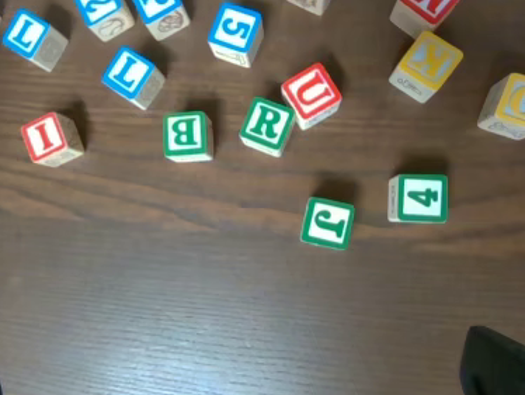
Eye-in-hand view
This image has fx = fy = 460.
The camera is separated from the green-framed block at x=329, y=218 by 11.7in.
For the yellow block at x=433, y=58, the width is 1.2in.
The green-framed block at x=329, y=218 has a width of 1.2in.
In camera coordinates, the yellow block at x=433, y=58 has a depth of 11.4in.
